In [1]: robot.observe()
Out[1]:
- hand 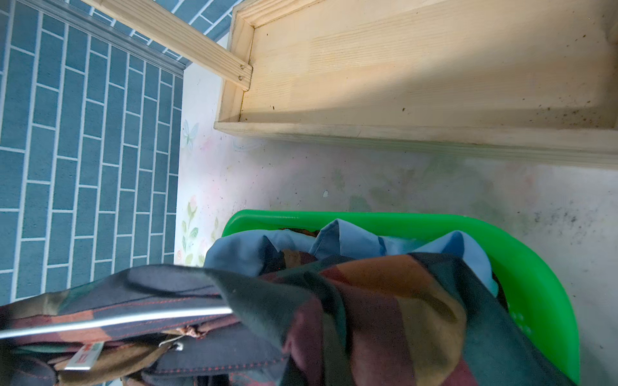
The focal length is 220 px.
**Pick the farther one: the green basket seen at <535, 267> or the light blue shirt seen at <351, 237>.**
light blue shirt

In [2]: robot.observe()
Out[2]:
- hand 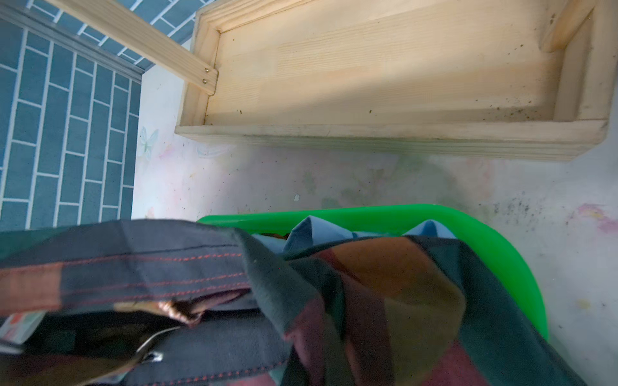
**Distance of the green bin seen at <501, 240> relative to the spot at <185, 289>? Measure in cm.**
18.5

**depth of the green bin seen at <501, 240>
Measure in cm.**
13.7

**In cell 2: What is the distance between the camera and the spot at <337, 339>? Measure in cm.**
7.8

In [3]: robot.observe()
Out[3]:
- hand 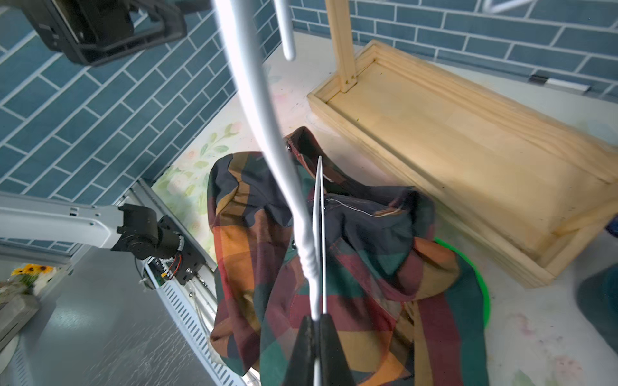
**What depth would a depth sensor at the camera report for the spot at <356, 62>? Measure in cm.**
57.6

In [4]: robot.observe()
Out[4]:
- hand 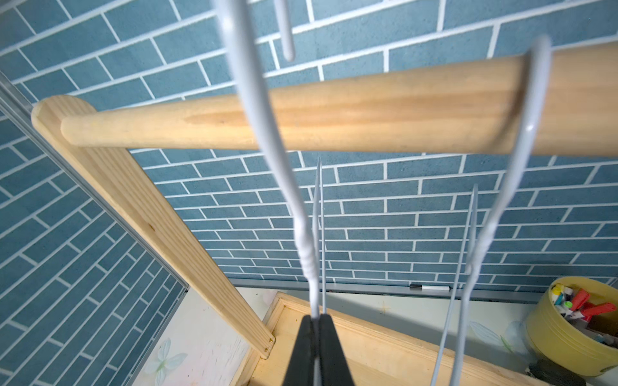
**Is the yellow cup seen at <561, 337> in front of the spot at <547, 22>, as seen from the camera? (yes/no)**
No

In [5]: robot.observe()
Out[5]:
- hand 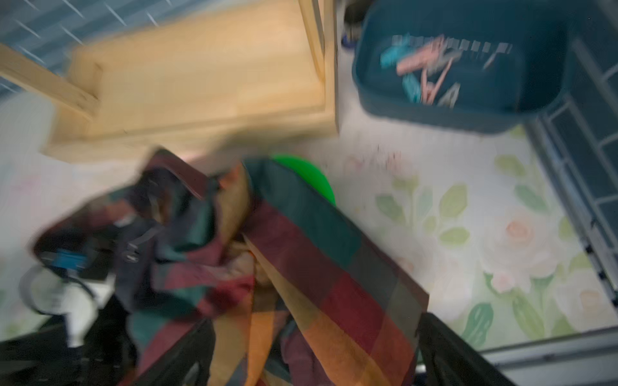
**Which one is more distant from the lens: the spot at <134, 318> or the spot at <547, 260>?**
spot at <547, 260>

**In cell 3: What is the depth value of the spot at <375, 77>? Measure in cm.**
58.5

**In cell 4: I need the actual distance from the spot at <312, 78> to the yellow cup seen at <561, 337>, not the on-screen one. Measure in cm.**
58.5

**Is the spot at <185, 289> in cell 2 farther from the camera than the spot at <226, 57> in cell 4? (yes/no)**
No

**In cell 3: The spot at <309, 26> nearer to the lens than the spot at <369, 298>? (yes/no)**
No

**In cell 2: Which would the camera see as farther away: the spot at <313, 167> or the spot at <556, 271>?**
spot at <313, 167>

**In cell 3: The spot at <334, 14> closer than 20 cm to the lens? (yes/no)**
No

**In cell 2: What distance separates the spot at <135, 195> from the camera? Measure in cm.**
60.7

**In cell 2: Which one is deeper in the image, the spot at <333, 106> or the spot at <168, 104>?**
spot at <168, 104>

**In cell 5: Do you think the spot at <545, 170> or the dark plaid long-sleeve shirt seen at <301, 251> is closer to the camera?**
dark plaid long-sleeve shirt seen at <301, 251>

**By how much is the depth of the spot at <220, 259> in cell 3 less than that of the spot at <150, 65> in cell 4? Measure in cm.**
6.3

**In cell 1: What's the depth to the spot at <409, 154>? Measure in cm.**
27.3

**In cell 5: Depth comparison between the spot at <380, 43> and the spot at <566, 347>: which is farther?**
spot at <380, 43>

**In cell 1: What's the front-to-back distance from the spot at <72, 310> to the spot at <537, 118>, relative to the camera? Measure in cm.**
7.4

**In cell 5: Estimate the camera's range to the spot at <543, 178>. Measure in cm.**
28.7

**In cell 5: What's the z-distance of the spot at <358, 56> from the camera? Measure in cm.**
30.3

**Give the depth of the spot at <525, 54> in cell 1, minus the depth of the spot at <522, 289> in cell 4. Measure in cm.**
-31.1

